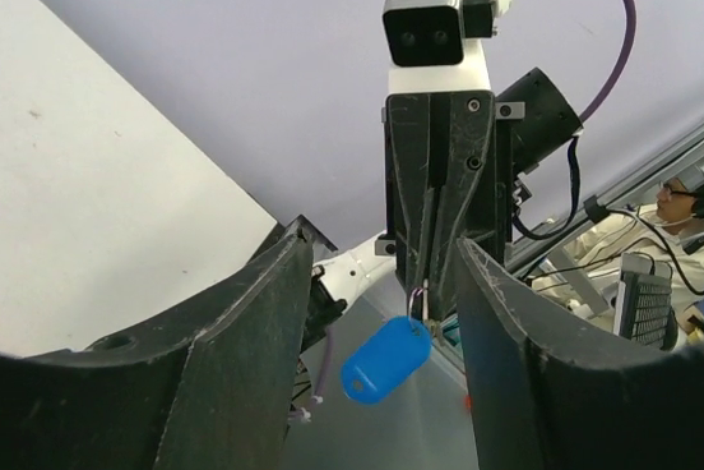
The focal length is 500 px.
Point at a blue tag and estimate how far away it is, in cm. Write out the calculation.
Location: (397, 349)
Endpoints: (347, 395), (422, 326)
Span in the image = sqrt((422 - 347)^2 + (395 - 326)^2) = 102 px
Real span: about 4.1 cm
Depth = focal length * real span / span in the image = 500 * 4.1 / 102 = 20.1 cm
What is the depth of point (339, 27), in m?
0.749
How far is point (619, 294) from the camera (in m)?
0.672
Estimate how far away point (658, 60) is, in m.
0.700
